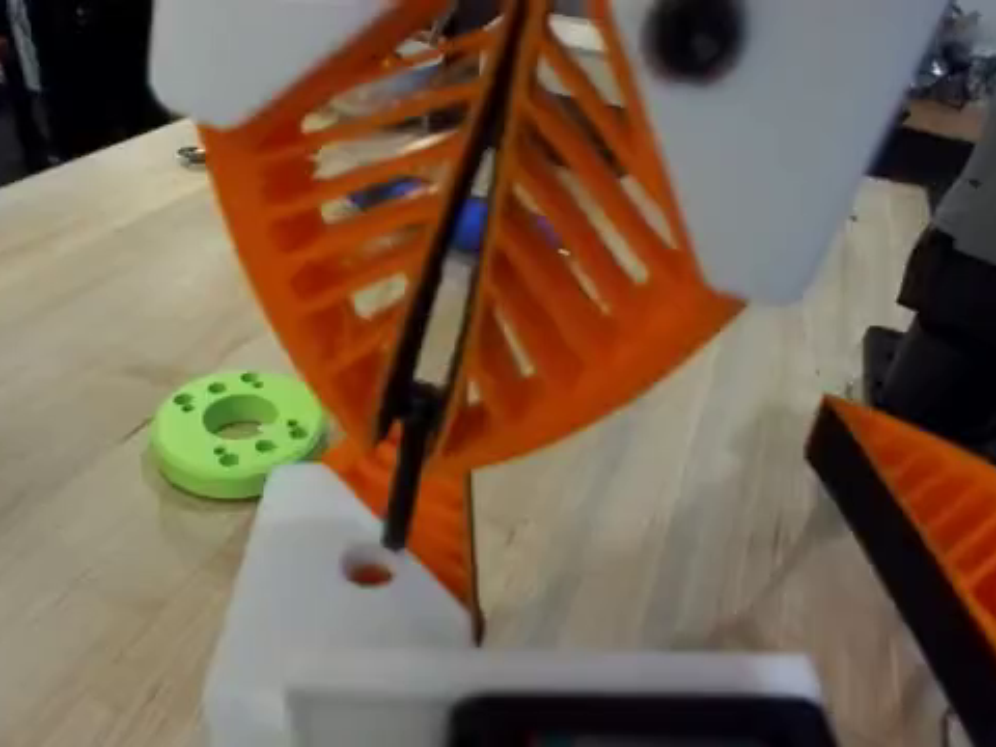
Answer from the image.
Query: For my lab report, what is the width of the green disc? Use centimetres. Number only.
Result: 8.5
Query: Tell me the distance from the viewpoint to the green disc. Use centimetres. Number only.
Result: 42.0
